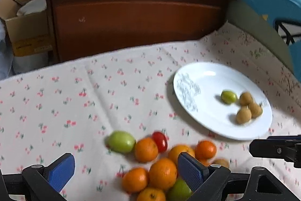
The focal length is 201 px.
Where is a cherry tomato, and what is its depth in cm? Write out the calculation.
Position in the image: (160, 140)
Edges: (156, 131), (166, 150)
Size in the image = √((166 − 156)² + (150 − 131)²) = 21 px
Actual size ≈ 2.9 cm
Depth = focal length × actual size / size in the image = 201 × 2.9 / 21 = 27.8 cm
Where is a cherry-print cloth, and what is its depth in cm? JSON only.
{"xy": [61, 104], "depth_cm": 31.4}
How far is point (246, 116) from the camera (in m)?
0.290
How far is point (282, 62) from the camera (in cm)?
33.5
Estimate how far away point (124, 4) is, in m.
0.398
